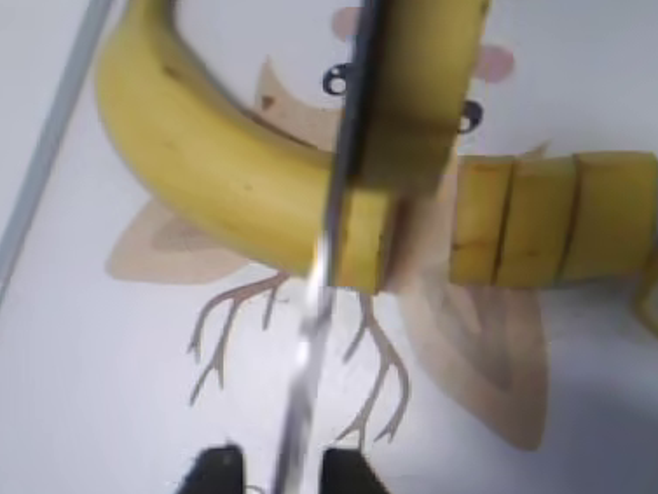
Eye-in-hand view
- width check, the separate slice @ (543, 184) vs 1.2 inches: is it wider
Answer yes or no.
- No
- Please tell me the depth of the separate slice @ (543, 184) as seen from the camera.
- About 20.3 centimeters.
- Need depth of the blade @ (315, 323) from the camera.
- Close to 25.1 centimeters.
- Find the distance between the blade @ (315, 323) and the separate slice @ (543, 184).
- Close to 7.8 centimeters.
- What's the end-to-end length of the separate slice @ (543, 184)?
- My estimate is 3.1 centimeters.
